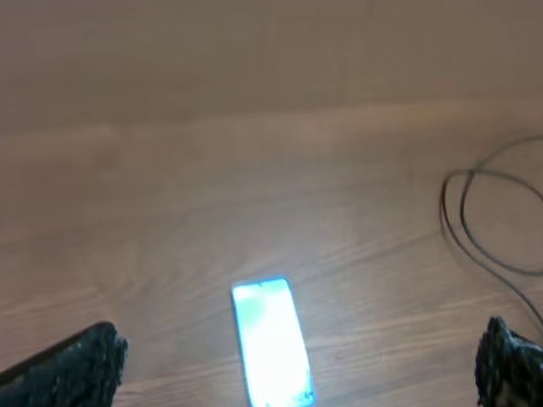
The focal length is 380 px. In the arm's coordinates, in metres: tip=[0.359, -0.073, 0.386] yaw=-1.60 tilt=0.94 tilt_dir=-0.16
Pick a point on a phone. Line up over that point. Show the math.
Phone: at (279, 383)
Going straight down, the gripper lands at: (240, 389)
Gap right in the image ≈ 0.045 m
Gap up in the image ≈ 0.007 m
Image right, in the arm's axes = (cos(yaw), sin(yaw)) = (cos(-1.60), sin(-1.60)) = (-0.029, -1.000)
Image up, in the arm's axes = (-sin(yaw), cos(yaw)) = (1.000, -0.029)
Move = gap right × image right + gap up × image up = 0.045 × (-0.029, -1.000) + 0.007 × (1.000, -0.029) = (0.006, -0.045) m
Target = tip + move = (0.359, -0.073) + (0.006, -0.045) = (0.365, -0.118) m
Length of the move = √(0.006² + (-0.045)²) = 0.045 m
Lined up before moving (within 0.02 m)? 0.045 ≥ 0.02, so no
